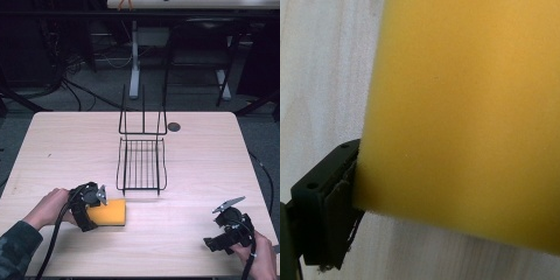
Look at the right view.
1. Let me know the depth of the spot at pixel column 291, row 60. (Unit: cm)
11.4
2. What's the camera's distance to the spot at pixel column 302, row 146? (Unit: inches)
4.6
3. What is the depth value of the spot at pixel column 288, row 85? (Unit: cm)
11.5
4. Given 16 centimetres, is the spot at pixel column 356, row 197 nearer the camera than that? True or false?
True.
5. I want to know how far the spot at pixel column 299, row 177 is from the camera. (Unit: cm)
12.0
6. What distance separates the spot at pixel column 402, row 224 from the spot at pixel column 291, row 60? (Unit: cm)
8.7
